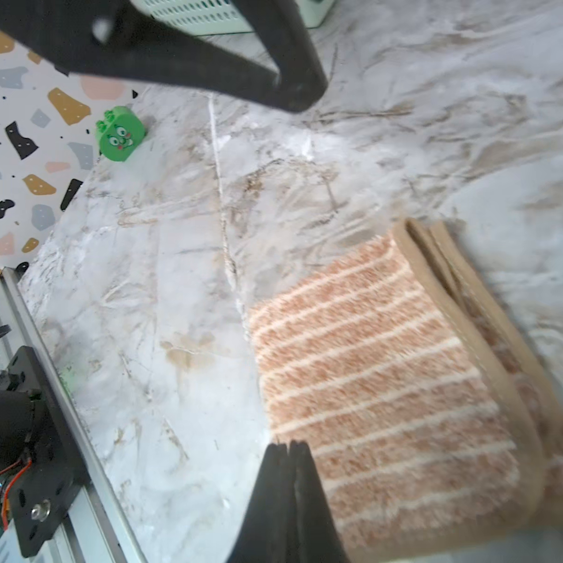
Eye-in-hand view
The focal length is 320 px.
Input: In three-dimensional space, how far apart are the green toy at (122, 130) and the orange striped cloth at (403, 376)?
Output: 42.3 centimeters
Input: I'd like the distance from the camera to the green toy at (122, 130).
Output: 39.8 centimeters
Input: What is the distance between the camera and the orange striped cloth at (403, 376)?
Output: 15.6 centimeters
